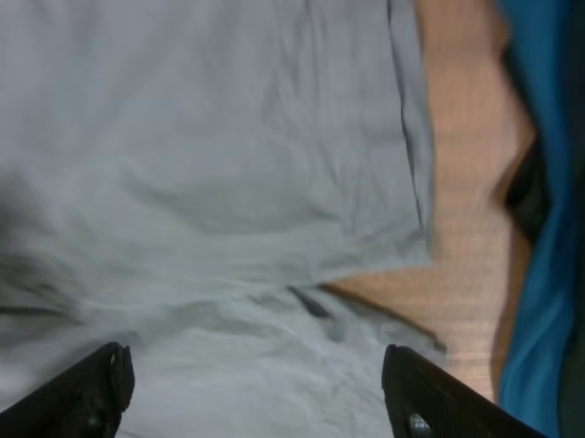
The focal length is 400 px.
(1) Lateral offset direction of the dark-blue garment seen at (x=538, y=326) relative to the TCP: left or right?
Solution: Should be right.
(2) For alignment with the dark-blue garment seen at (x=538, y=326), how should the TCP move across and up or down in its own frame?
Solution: You'd move 0.20 metres to the right and 0.12 metres down.
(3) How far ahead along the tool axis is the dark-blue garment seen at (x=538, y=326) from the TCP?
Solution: Something like 0.16 metres.
